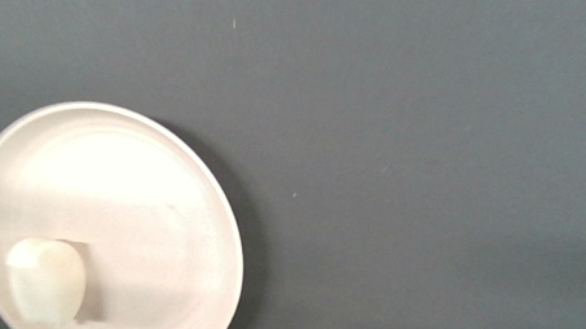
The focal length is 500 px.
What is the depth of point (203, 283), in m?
0.352
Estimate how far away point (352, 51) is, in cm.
30.1
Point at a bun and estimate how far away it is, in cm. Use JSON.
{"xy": [47, 280], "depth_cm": 34.7}
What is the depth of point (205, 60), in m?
0.318
